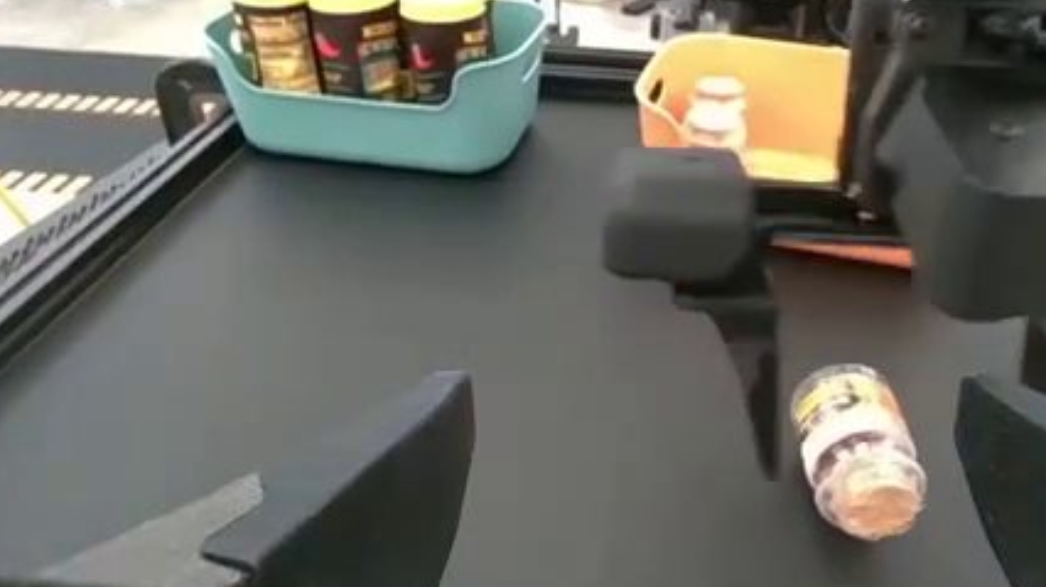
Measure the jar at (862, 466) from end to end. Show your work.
True span ~ 6.5 cm
Edge pixels: (829, 367), (886, 538)
Span in the image = sqrt((886 - 829)**2 + (538 - 367)**2) = 180 px
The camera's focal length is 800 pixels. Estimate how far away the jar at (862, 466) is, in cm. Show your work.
Depth = focal length * true span / span in the image = 800 * 6.5 / 180 = 28.9 cm
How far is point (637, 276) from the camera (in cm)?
21.5
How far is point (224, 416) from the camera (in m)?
0.334
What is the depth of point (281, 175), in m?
0.510
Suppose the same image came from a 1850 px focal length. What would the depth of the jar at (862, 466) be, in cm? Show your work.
Depth = focal length * true span / span in the image = 1850 * 6.5 / 180 = 66.8 cm
